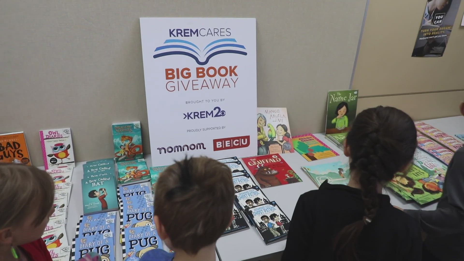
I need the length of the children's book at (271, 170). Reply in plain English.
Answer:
I'd put the children's book at (271, 170) at 0.3 meters.
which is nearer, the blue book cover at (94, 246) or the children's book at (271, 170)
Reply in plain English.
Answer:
I'd say the blue book cover.
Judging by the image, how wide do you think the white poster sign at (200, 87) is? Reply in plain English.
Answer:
Something like 0.6 meters.
